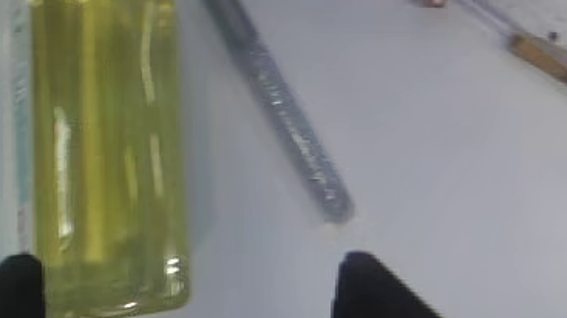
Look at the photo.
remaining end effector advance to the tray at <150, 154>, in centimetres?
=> Not visible.
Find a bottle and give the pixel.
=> <98, 118>
